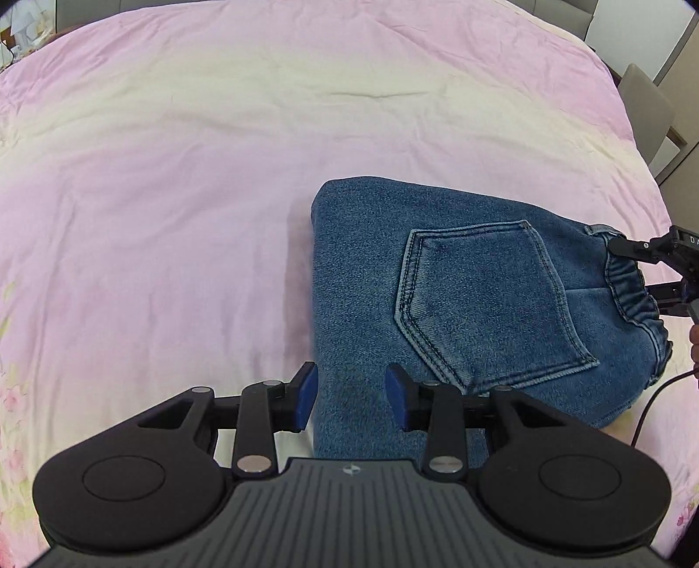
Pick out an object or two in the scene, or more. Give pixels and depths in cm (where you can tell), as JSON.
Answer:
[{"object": "elastic waistband", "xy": [633, 297]}, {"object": "pink bed", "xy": [174, 196], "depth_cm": 25.4}]

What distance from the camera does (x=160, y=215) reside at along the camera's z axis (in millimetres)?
244

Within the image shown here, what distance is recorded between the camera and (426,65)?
1.422ft

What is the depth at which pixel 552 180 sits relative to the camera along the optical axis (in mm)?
382

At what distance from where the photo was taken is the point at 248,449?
0.064 meters

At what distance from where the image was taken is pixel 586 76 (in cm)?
56.1

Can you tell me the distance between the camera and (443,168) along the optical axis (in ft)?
1.095

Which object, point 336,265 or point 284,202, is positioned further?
point 284,202

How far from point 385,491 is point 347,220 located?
0.207 meters

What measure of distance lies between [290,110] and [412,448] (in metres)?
0.354

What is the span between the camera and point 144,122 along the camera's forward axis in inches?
11.03

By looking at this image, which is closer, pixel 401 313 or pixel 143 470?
pixel 143 470

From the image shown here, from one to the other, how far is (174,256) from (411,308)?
0.624 ft

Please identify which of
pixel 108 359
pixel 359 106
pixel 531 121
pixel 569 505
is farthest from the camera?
pixel 531 121

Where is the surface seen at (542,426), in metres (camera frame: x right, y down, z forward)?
(0.053, 0.038, 0.073)

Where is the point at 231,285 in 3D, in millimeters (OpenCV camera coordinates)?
(-93, -3, 233)

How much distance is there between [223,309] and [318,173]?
15.9 centimetres

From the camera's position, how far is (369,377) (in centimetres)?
19.0
